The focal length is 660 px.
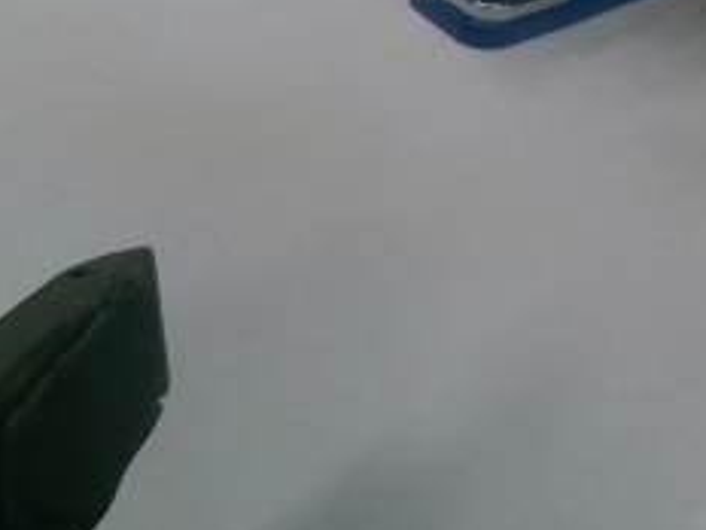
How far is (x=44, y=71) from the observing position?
24.5cm

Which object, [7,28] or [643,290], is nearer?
[643,290]

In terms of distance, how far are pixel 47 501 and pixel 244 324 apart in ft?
0.34

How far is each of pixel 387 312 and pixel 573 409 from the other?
0.05 m

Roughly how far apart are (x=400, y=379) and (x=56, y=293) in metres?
0.10

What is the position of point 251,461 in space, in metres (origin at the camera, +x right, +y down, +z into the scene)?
(-0.022, 0.043, 0.148)

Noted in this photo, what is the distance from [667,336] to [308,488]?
0.10 meters

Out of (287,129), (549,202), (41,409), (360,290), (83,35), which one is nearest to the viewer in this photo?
(41,409)

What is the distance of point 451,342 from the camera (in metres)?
0.17

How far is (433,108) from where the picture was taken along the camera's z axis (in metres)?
0.23

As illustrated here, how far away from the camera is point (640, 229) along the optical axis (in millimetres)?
195

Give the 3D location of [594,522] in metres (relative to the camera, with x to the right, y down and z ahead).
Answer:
(0.051, 0.054, 0.139)

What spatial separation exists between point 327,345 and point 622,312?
8.0 cm

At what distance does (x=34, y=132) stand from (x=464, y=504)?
0.18m

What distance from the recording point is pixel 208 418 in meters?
0.15

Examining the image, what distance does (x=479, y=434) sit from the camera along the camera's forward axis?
0.15 meters

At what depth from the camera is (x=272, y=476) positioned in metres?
0.15

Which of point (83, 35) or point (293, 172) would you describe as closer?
point (293, 172)

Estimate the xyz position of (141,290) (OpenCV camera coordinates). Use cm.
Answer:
(-2.6, 0.3, 8.3)

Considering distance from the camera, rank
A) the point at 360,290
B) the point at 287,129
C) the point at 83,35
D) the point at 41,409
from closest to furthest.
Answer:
the point at 41,409 → the point at 360,290 → the point at 287,129 → the point at 83,35

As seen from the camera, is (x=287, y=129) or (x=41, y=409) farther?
(x=287, y=129)

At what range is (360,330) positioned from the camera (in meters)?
0.17

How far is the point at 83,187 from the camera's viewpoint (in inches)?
8.07
